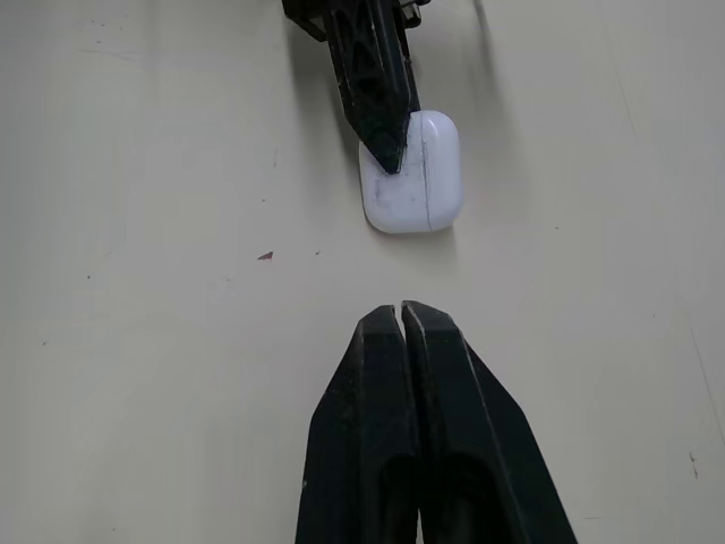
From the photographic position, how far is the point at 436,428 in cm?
6.3

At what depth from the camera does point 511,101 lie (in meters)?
0.249

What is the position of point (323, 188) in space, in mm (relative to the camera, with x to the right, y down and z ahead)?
(-19, -40, 205)

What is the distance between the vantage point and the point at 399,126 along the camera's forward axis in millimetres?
175

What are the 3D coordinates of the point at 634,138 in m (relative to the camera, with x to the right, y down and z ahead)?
(0.164, -0.083, 0.263)

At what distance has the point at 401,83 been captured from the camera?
0.561ft

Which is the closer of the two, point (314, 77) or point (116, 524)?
point (116, 524)

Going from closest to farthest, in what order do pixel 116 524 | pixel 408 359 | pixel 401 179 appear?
pixel 408 359, pixel 116 524, pixel 401 179

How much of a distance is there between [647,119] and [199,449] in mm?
307

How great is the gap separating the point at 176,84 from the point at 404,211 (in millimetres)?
124

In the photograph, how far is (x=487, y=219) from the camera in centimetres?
22.0

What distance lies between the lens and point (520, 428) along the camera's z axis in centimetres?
6.3

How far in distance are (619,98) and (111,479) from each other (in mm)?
329

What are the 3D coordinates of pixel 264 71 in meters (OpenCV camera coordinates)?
(-0.050, -0.101, 0.218)

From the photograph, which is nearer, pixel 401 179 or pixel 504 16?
pixel 401 179

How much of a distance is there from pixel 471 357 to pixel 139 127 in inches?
7.34

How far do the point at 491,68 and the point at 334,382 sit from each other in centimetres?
24.1

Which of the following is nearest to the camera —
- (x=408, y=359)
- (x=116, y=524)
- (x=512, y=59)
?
(x=408, y=359)

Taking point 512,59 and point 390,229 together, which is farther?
point 512,59

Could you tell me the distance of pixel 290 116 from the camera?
8.41 inches

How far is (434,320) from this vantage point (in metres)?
0.082

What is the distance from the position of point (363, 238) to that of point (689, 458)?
185 mm

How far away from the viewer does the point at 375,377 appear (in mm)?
69
